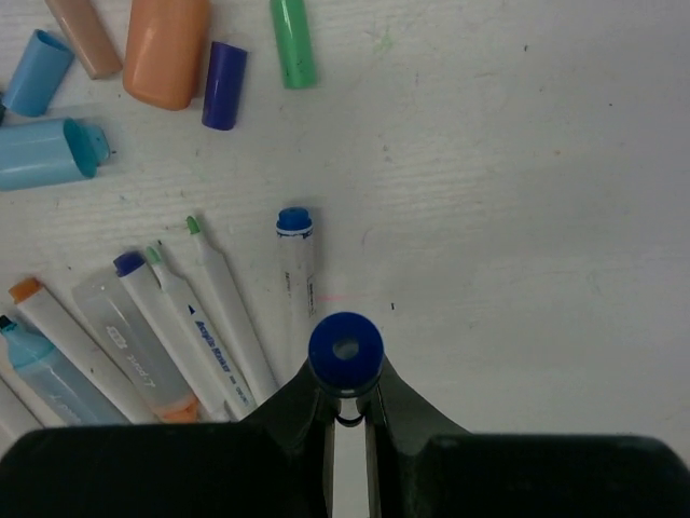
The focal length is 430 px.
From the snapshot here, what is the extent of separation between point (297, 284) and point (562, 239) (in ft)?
0.41

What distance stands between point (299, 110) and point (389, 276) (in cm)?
8.5

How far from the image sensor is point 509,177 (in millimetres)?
185

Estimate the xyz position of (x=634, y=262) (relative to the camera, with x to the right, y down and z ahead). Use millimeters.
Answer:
(138, -1, 206)

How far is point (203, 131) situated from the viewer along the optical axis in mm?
171

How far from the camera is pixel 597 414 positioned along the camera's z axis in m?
0.25

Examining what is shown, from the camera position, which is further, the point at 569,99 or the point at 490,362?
the point at 490,362

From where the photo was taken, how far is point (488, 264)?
0.666ft

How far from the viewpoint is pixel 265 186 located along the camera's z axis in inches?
7.17

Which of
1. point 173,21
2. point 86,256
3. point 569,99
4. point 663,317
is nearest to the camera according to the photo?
point 173,21

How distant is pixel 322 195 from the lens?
0.607 ft

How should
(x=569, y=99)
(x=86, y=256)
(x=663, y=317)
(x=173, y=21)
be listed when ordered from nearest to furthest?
1. (x=173, y=21)
2. (x=569, y=99)
3. (x=86, y=256)
4. (x=663, y=317)

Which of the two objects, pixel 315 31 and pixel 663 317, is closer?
pixel 315 31

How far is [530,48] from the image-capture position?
0.532 ft

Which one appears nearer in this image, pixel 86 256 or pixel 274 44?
pixel 274 44

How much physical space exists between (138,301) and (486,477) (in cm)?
19.2

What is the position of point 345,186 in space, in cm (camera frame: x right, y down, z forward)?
(-0.4, -3.4, 18.3)

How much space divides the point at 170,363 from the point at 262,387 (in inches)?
1.86

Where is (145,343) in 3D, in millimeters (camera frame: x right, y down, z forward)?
(-98, 37, 199)

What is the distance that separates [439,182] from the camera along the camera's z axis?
0.18 m

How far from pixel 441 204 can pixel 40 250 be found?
183mm

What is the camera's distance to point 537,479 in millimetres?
31

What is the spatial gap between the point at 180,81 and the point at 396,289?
0.13m
